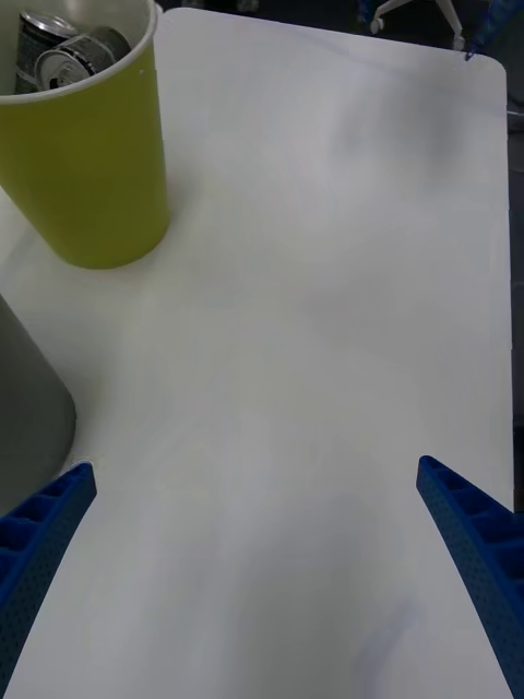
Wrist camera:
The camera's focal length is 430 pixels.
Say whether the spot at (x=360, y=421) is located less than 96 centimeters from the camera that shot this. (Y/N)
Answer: Y.
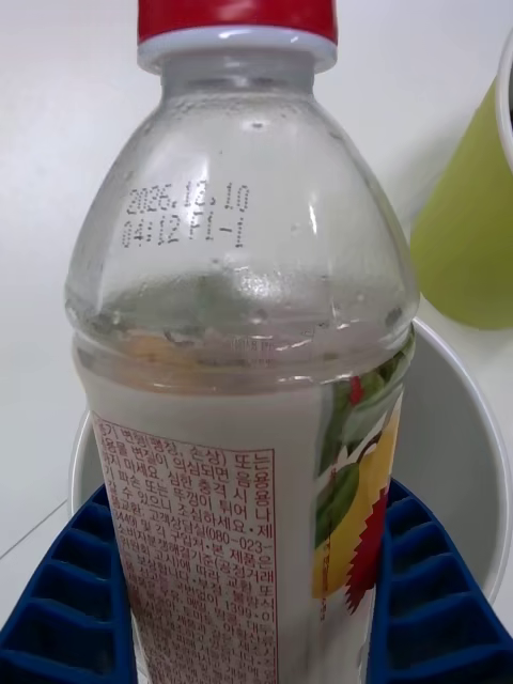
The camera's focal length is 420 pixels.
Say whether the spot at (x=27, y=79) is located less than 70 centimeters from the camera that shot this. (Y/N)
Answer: Y.
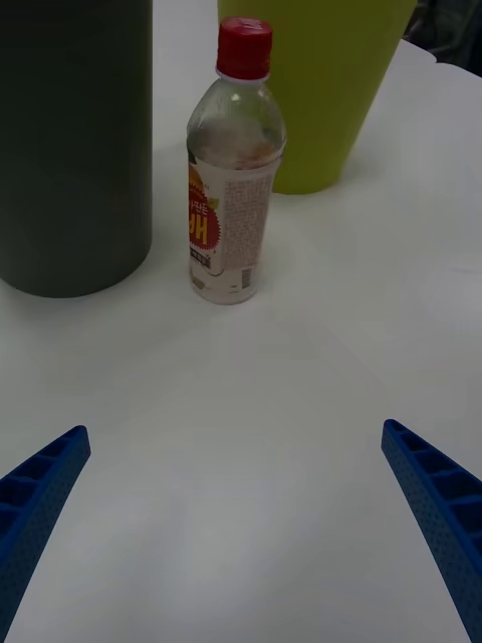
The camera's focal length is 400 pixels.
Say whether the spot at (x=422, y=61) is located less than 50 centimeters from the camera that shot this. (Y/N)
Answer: N.
